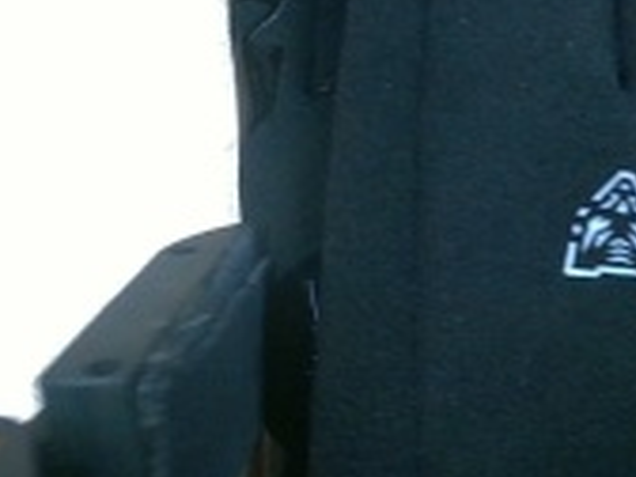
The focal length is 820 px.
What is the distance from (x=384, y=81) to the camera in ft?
0.317

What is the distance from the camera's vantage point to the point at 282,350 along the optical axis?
0.094 metres

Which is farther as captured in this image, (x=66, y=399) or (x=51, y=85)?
(x=51, y=85)

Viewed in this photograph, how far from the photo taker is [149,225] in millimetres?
115

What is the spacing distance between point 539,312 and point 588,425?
0.014m

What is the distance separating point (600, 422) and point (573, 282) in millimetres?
16

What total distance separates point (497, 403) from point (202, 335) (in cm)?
3.2

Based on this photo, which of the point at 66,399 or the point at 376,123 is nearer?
the point at 66,399

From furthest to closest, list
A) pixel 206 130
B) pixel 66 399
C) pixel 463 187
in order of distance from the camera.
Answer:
pixel 206 130 → pixel 463 187 → pixel 66 399

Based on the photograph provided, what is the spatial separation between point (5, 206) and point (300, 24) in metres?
0.046

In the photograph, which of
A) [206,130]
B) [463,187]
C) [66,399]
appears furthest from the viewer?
[206,130]

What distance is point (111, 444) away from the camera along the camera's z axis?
69mm

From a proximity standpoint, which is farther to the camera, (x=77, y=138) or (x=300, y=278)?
(x=77, y=138)

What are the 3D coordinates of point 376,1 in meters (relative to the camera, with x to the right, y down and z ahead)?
(0.007, -0.028, 0.100)

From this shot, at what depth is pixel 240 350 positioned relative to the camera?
8.5cm

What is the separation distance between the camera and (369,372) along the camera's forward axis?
3.40 inches

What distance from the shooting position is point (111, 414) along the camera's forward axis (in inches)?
2.70

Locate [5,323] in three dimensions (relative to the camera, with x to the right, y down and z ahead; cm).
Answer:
(-3.8, 1.1, 11.0)

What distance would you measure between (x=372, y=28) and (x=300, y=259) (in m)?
0.028

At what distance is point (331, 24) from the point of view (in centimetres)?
10.4

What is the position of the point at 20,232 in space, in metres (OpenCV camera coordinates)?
(-0.038, 0.000, 0.115)

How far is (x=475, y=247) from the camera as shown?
0.296 ft

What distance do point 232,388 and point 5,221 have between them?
48mm
